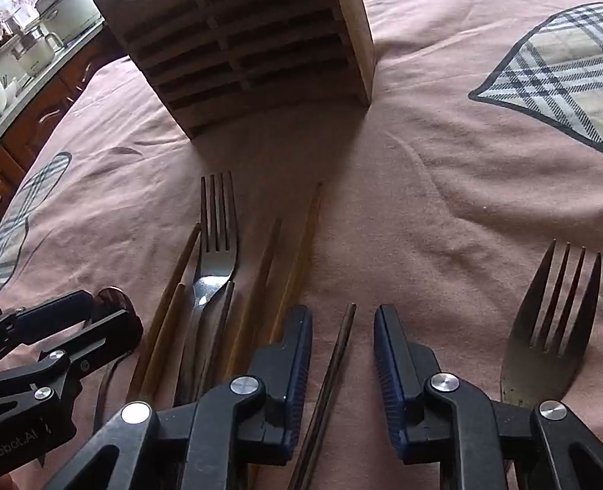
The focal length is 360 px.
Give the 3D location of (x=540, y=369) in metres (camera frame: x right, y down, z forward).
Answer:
(0.074, 0.041, 0.092)

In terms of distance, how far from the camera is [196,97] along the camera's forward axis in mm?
222

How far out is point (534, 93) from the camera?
155 millimetres

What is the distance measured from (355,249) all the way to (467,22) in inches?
8.37

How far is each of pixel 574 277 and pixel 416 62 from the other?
0.173m

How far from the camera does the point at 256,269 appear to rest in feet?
0.520

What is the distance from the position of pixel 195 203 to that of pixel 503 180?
16.1 cm

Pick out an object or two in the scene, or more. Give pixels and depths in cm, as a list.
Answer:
- dark metal chopstick (332, 373): 11.9 cm

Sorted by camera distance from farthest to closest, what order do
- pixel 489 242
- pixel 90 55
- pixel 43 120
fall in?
1. pixel 90 55
2. pixel 43 120
3. pixel 489 242

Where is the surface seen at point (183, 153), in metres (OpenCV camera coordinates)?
(-0.084, -0.064, 0.242)

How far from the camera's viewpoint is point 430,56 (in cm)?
20.7

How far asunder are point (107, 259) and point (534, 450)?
9.09 inches

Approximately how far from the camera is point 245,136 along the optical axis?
0.728 ft

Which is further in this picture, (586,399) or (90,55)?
(90,55)

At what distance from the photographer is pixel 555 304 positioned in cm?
9.8

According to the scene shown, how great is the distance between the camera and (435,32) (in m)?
0.222

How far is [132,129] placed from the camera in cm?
30.3

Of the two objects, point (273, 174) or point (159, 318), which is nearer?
point (159, 318)
